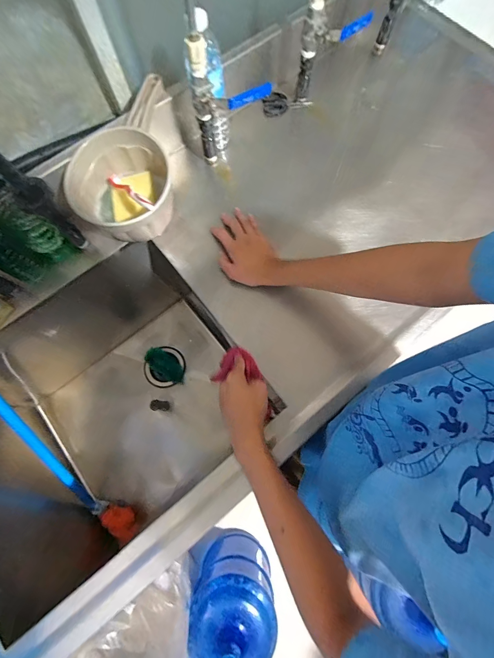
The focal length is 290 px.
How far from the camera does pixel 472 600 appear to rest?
17.5 cm

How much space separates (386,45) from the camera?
0.682m

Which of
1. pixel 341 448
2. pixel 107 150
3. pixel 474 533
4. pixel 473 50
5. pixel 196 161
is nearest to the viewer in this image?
pixel 474 533

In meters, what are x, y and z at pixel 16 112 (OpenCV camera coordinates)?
(-0.403, -0.378, 0.514)

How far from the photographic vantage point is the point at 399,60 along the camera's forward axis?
706 mm

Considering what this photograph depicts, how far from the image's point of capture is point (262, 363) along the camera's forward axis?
555mm

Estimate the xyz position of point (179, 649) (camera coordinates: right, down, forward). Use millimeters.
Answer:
(-150, 715, 656)

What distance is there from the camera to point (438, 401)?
27.0cm

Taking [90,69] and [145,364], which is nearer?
[90,69]

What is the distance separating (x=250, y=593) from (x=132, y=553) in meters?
0.608

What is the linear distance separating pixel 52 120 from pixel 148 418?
2.504ft

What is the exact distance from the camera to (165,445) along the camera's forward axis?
923 millimetres

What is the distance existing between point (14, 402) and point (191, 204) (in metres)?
0.669

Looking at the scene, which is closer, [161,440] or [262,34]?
[262,34]

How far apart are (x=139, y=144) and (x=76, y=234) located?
7.58 inches

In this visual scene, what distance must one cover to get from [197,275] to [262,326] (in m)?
0.155

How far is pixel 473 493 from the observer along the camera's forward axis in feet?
0.648

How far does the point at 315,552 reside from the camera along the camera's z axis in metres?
0.333

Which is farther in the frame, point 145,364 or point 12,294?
point 145,364

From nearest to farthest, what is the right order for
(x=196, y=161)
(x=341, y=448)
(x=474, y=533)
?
(x=474, y=533) → (x=341, y=448) → (x=196, y=161)

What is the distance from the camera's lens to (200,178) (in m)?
0.608

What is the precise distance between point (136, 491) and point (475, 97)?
50.31 inches

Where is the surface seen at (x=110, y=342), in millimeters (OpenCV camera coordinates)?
(-413, 40, 892)
